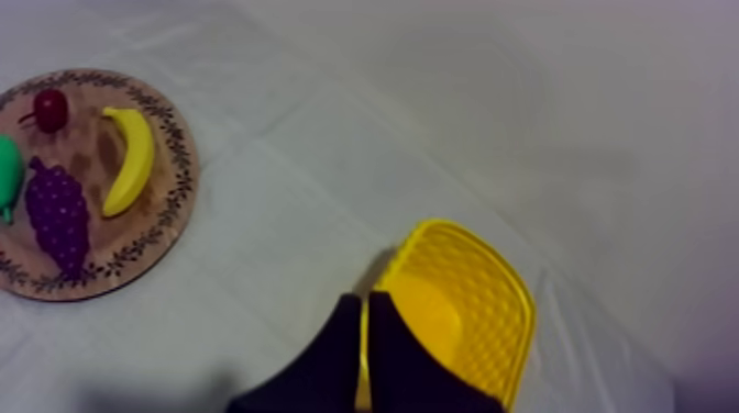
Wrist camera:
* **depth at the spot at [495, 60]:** 54.3cm
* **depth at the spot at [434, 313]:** 48.5cm
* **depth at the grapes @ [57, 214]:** 30.9cm
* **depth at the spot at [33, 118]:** 36.8cm
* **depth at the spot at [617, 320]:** 66.2cm
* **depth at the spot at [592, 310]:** 64.2cm
